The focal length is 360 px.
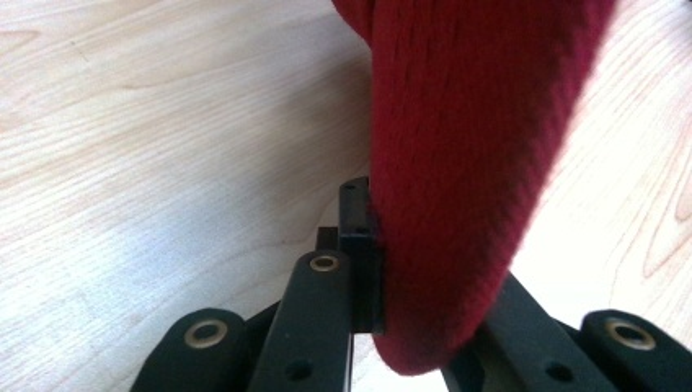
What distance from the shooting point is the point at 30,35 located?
0.168 meters

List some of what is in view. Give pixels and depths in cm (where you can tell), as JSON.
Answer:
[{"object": "red cap", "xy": [475, 147]}, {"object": "table", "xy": [149, 147], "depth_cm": 15.4}]

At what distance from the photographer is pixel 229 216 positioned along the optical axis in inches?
5.78

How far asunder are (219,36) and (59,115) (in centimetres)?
8.5

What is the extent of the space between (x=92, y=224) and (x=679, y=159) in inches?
12.49

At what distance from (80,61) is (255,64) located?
0.265ft

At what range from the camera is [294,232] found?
0.149m

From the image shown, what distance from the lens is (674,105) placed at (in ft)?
0.796

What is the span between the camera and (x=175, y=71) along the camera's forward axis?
175 millimetres

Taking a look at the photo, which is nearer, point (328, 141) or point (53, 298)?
point (53, 298)

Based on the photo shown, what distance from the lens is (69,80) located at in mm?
161

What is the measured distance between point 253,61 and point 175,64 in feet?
0.126

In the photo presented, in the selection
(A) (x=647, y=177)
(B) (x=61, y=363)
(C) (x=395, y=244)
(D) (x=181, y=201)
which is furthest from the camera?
(A) (x=647, y=177)

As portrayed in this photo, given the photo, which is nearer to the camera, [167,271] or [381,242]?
[381,242]

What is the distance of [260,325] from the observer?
0.069m

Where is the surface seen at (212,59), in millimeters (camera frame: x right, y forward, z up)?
(-69, 183, 71)

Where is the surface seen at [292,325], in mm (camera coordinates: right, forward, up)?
(-9, 57, -21)

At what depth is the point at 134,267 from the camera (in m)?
0.131
